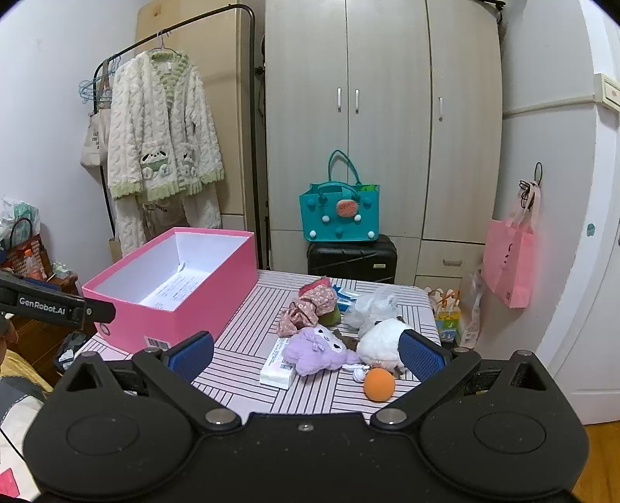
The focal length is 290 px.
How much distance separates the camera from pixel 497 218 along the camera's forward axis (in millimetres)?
1083

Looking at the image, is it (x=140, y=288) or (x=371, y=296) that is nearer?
(x=371, y=296)

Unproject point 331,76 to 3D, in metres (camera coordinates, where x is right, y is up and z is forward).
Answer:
(0.112, 0.794, 0.996)

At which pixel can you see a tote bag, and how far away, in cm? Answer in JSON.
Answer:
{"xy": [92, 143], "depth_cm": 111.3}

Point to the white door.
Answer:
[598,342]

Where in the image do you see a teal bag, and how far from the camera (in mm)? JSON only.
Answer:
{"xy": [339, 214], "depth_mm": 1055}

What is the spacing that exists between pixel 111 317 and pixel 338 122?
3.723 ft

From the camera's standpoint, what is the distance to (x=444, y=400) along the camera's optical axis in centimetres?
6.3

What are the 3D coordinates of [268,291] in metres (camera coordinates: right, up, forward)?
(-0.072, -0.046, 0.580)

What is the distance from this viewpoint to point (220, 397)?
13.30 inches

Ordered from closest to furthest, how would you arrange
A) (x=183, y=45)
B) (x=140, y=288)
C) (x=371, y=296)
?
(x=371, y=296)
(x=140, y=288)
(x=183, y=45)

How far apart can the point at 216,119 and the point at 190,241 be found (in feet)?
3.095

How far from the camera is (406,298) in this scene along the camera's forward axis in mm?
556

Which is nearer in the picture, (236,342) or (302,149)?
(236,342)

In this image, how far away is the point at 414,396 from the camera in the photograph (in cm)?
6.4

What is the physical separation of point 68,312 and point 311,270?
3.338 ft

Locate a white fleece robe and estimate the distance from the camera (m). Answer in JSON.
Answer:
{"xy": [163, 132], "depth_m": 0.961}

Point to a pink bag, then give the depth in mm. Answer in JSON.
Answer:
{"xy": [510, 263], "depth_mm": 829}

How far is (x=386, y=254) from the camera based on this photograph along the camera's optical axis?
1.081m

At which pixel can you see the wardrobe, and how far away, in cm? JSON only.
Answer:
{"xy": [384, 116], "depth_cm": 104.1}

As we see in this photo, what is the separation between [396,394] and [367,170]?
1009mm

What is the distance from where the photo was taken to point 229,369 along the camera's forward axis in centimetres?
38.6

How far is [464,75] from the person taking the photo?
2.887ft
